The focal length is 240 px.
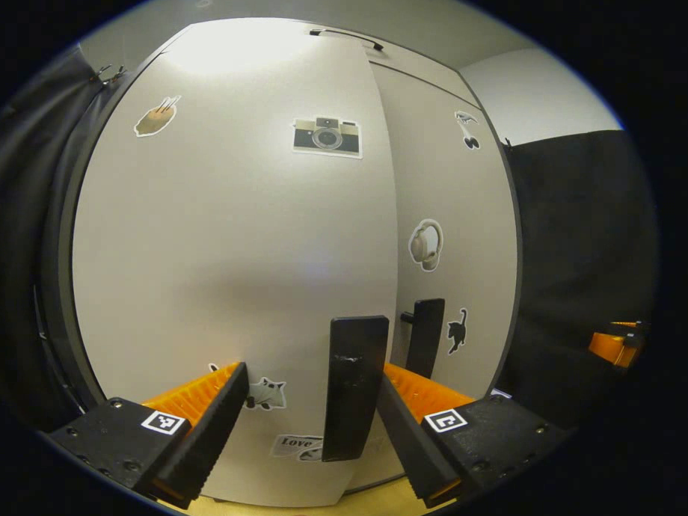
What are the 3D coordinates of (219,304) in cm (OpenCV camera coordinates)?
(-7.4, 3.3, 12.8)

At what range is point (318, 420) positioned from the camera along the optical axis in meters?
0.140

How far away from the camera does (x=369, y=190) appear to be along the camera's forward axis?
15.7 cm

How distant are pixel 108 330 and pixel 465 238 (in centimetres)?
34.5

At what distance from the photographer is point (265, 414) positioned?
0.429 ft

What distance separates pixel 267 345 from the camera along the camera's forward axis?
0.441ft

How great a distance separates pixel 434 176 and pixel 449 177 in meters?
0.024

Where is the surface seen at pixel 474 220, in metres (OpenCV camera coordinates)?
(0.154, -0.048, 0.248)

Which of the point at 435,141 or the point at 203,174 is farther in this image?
the point at 435,141

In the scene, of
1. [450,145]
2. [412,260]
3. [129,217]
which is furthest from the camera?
[450,145]

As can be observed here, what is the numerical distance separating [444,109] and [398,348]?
1.140 ft

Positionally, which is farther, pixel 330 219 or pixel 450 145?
pixel 450 145

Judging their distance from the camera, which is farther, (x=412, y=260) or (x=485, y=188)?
(x=485, y=188)

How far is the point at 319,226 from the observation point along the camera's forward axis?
0.147 m

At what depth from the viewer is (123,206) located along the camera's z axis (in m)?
0.111

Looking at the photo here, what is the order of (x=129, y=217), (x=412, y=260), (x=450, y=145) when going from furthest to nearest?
1. (x=450, y=145)
2. (x=412, y=260)
3. (x=129, y=217)

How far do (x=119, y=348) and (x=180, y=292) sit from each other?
0.082 m

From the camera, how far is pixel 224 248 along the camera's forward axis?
0.130m

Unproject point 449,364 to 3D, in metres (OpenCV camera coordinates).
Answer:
(0.128, 0.136, 0.233)

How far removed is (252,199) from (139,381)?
17.8 centimetres

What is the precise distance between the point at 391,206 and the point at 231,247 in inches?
4.34

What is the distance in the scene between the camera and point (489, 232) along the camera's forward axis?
0.838 feet

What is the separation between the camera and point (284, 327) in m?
0.138
